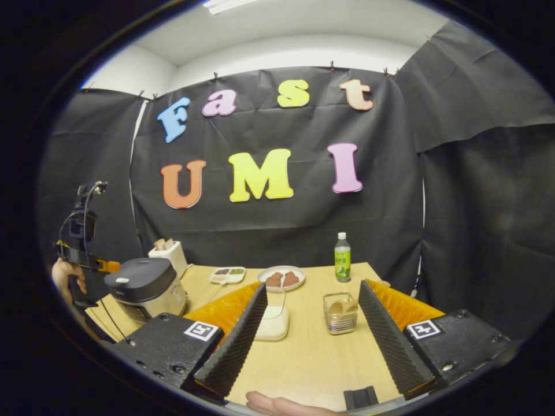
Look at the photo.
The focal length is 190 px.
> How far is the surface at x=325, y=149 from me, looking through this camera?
96.1 centimeters
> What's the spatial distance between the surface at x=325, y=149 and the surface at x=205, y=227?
83.7 centimeters
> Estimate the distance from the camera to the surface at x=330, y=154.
95.4 centimeters
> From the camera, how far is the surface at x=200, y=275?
78.1 centimeters
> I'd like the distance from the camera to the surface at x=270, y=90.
96.7 centimeters
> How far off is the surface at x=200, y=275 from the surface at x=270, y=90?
126.0 centimeters
